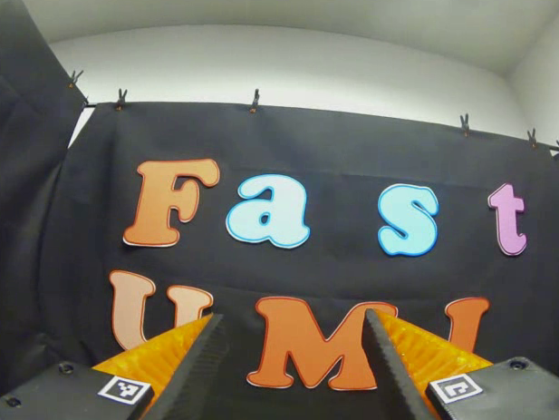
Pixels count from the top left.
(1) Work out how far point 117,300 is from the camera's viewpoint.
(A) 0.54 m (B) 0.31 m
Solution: A
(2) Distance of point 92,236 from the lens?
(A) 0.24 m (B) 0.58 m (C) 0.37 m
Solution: B
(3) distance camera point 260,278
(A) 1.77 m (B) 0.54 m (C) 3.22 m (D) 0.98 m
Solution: B
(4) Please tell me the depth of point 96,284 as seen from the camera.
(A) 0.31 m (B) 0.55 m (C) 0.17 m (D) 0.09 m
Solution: B
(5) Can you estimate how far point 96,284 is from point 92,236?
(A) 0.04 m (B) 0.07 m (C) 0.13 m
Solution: C
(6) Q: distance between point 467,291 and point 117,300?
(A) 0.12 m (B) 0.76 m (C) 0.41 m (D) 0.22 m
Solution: B
